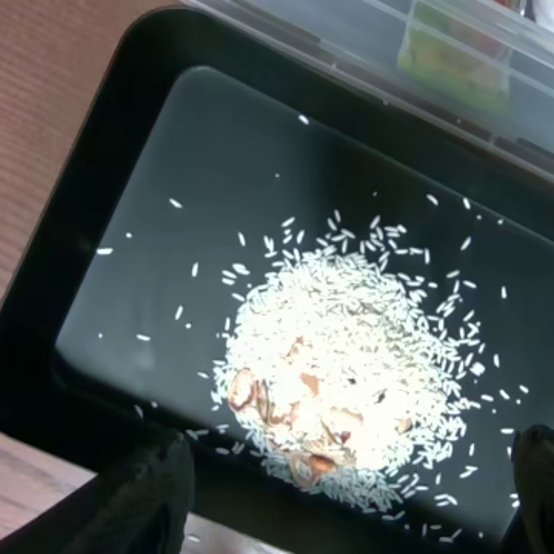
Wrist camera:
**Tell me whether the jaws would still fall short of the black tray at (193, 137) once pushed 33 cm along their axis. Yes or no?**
no

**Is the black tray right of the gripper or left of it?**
left

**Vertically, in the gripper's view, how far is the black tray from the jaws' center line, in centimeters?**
up by 2.9 cm

